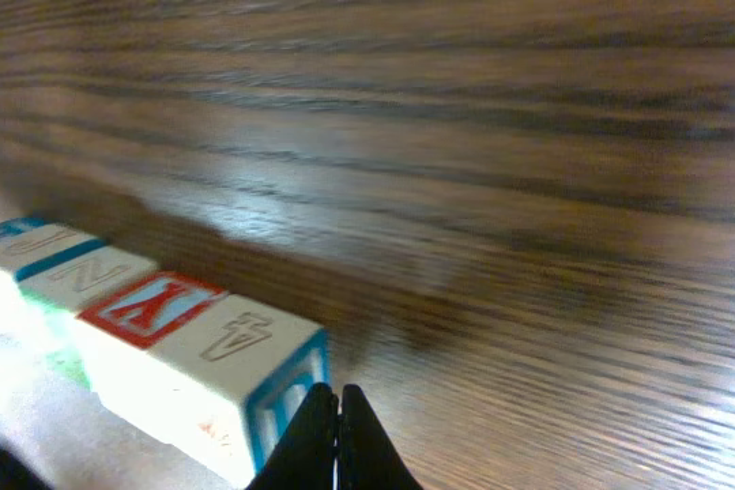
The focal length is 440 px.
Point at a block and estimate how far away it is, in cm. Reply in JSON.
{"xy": [206, 365], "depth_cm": 9.5}
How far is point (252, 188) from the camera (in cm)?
10.3
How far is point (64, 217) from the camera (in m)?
0.16
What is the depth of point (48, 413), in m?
0.29
